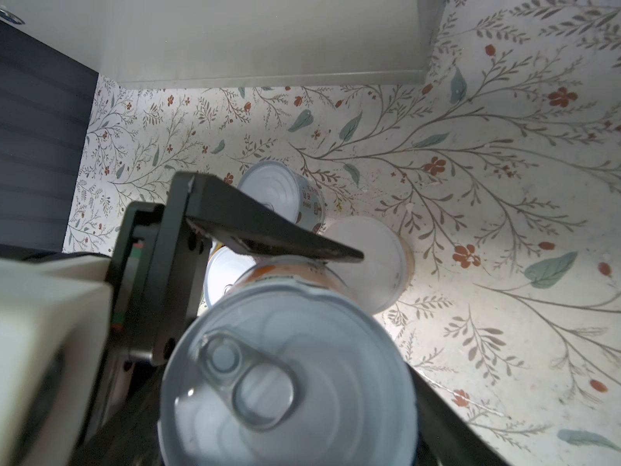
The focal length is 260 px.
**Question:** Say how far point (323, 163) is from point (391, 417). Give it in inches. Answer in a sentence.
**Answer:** As the crow flies, point (323, 163) to point (391, 417) is 9.5 inches.

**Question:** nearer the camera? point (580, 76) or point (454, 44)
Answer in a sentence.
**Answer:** In the comparison between point (580, 76) and point (454, 44), the closer to the camera is point (580, 76).

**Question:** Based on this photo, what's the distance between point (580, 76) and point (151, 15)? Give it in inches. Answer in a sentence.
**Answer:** Point (580, 76) and point (151, 15) are 14.2 inches apart.

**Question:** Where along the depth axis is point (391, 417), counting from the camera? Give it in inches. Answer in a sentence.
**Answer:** The z-distance from the camera to point (391, 417) is 3.0 inches.

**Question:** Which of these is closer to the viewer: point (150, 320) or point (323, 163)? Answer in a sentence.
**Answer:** From the camera's viewpoint, the closer of point (150, 320) and point (323, 163) is point (150, 320).

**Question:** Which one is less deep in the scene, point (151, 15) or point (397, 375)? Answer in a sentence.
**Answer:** Measured from the camera, the closer of point (151, 15) and point (397, 375) is point (397, 375).

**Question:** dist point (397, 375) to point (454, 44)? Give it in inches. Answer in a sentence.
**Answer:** The 3D distance between point (397, 375) and point (454, 44) comes to 10.8 inches.

